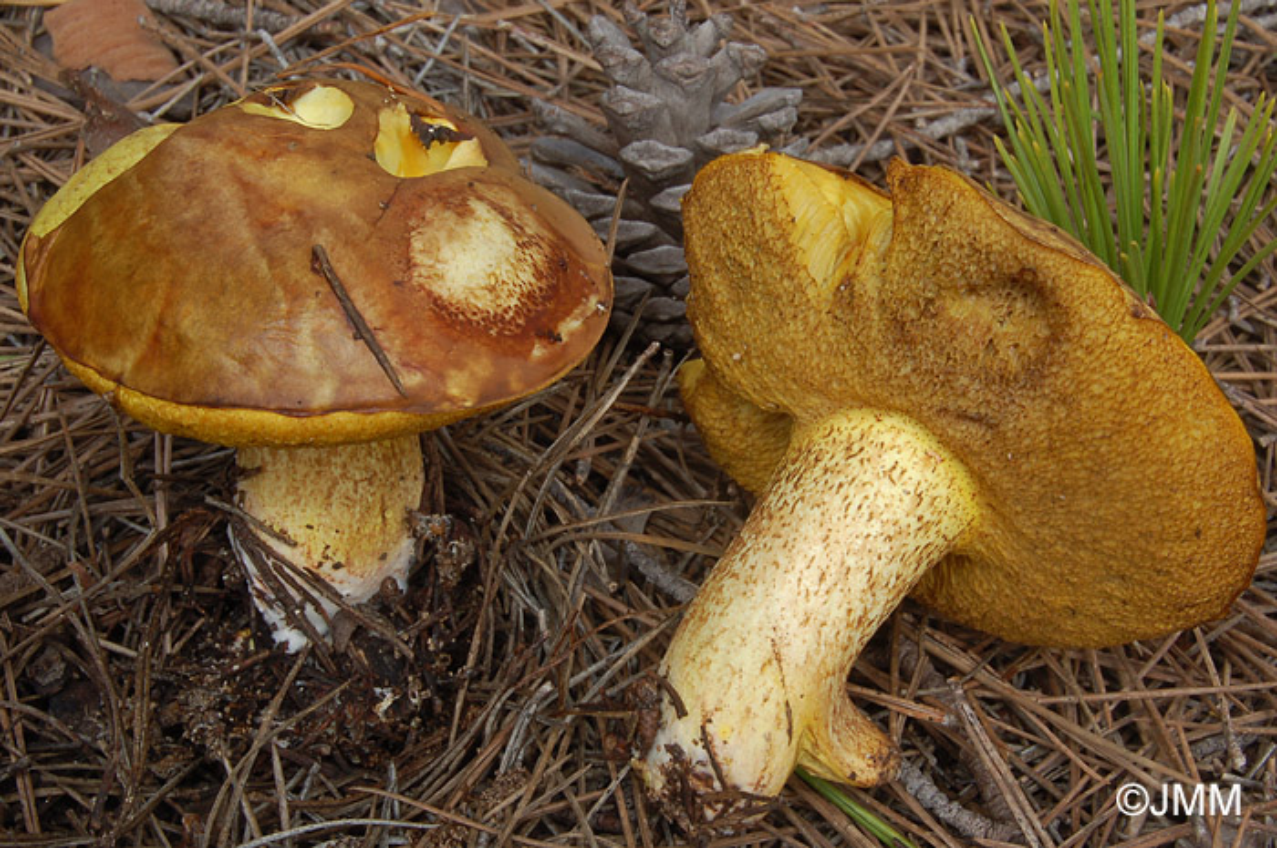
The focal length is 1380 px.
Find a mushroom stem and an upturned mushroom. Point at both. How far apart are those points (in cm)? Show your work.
Mushroom stem: at (803, 615), depth ≈ 26.0 cm
Upturned mushroom: at (922, 458), depth ≈ 26.4 cm
Offset in the image plane ≈ 3.7 cm
Depth offset = 26.4 - 26.0 = 0.4 cm
Distance = sqrt(offset in the image plane^2 + depth offset^2) = sqrt(3.7^2 + 0.4^2) = 3.7 cm
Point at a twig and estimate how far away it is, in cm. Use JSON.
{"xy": [354, 314], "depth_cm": 23.5}
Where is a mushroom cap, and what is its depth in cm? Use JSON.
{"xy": [259, 294], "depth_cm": 23.4}
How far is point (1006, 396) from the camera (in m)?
0.248
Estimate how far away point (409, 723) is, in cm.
28.8
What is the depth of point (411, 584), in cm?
30.0
